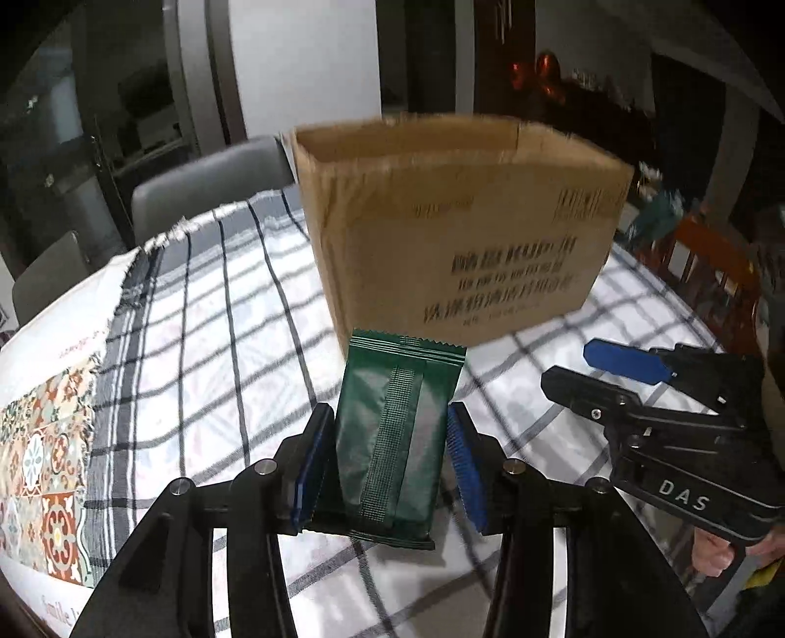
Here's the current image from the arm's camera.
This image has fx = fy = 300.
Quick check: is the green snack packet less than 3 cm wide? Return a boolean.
False

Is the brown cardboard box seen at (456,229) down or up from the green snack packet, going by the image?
up

